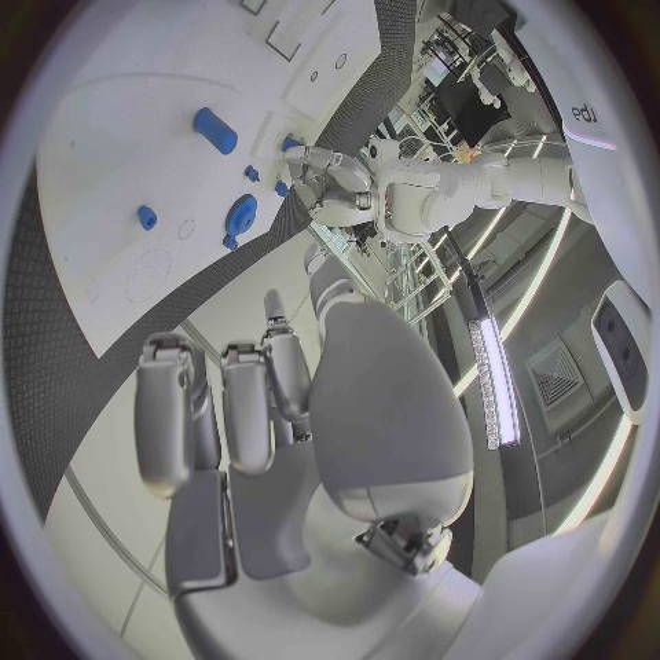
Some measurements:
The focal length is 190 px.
z offset the surface at (257, 226) from the surface at (233, 191): 6 inches
farther from viewpoint the surface at (299, 153) vs the surface at (278, 167): the surface at (278, 167)
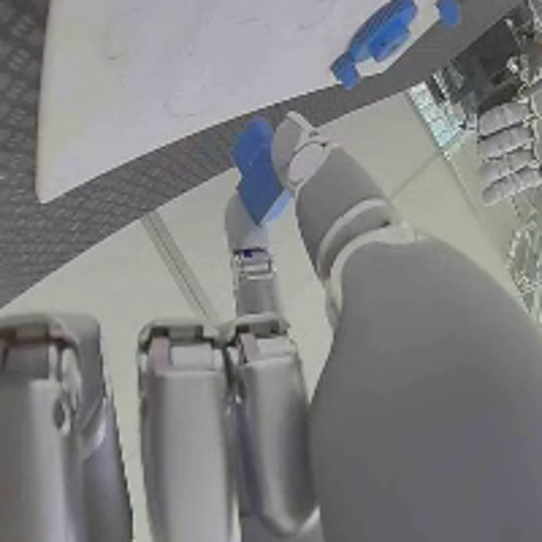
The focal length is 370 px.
z offset the surface at (499, 63) from the surface at (299, 63): 49 inches
farther from viewpoint the surface at (239, 115) vs the surface at (177, 109): the surface at (239, 115)
